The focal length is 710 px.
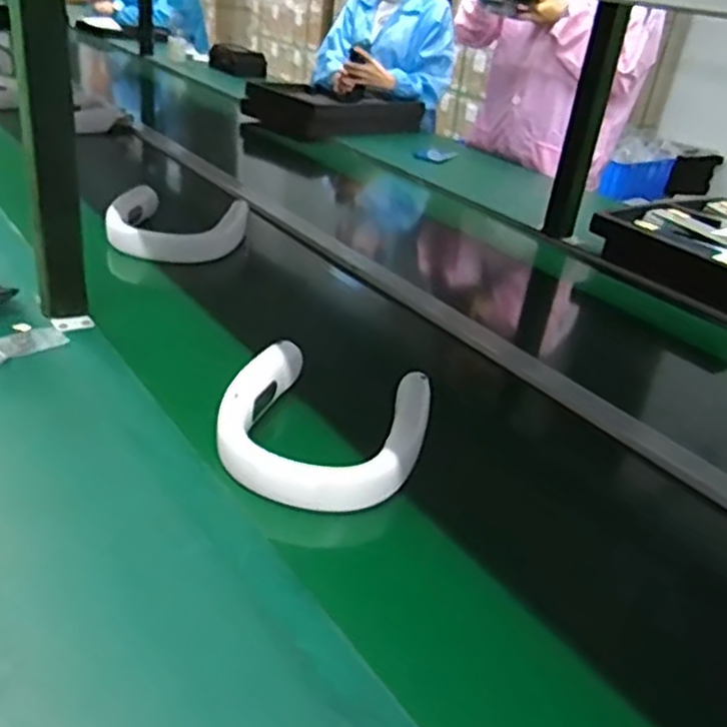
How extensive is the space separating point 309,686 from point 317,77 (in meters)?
2.074

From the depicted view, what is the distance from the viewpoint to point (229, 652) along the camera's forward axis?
1.486 ft

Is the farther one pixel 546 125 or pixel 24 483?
pixel 546 125

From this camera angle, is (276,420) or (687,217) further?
(687,217)

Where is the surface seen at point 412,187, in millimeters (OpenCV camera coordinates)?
(153, -553, 2242)

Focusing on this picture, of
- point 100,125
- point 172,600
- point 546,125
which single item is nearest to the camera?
point 172,600

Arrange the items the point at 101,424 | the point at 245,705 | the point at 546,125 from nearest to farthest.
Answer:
the point at 245,705 → the point at 101,424 → the point at 546,125

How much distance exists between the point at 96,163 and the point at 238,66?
1.124 meters

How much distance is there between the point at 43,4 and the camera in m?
0.672

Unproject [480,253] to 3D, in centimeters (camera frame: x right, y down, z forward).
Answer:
(33.6, -31.6, 205.2)

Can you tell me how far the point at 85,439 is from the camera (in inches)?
24.98

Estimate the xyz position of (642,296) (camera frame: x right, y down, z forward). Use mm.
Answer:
(502, -120, 1284)

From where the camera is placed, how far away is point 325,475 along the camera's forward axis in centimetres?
61.5

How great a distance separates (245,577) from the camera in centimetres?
51.2

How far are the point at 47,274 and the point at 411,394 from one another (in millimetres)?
426

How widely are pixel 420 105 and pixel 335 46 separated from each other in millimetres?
430

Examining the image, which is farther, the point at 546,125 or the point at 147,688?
the point at 546,125

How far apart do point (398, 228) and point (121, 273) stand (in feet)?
4.778

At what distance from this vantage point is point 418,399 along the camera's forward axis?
0.682 meters

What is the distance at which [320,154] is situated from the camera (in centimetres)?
187.9

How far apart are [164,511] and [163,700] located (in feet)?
0.554

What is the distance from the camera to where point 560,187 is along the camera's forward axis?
133.1cm

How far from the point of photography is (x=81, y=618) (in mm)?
468
